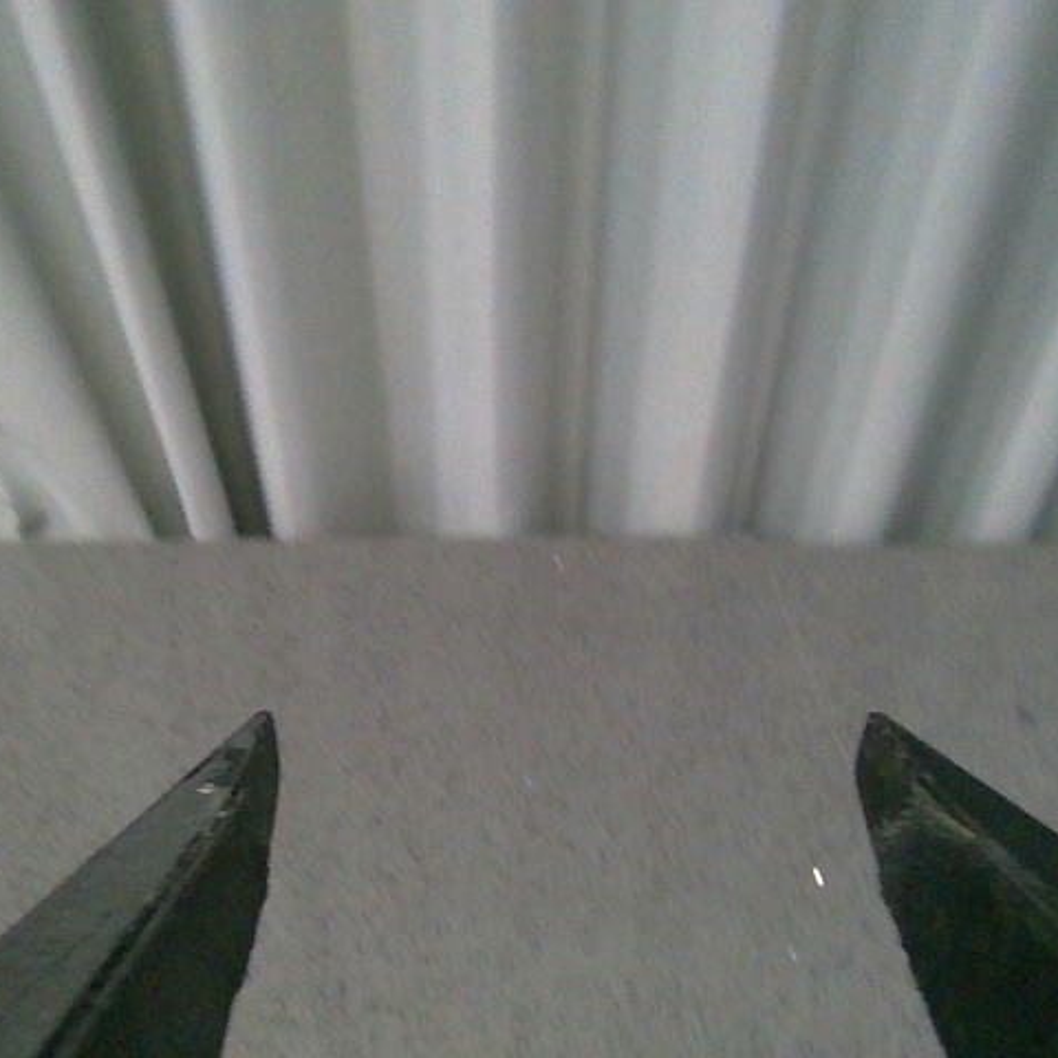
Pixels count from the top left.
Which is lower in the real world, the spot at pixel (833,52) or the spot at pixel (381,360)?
The spot at pixel (381,360).
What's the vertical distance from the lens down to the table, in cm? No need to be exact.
35 centimeters.
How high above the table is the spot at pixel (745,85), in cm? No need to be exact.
27 centimeters.
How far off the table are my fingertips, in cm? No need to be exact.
28 centimeters.
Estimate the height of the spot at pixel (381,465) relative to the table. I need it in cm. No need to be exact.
2 centimeters.
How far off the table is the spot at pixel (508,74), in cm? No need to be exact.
28 centimeters.
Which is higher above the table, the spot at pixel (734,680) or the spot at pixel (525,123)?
The spot at pixel (525,123).
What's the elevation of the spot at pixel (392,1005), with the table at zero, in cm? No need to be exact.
0 centimeters.
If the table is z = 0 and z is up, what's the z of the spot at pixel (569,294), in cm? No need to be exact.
15 centimeters.
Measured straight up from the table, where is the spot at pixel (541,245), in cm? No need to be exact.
18 centimeters.
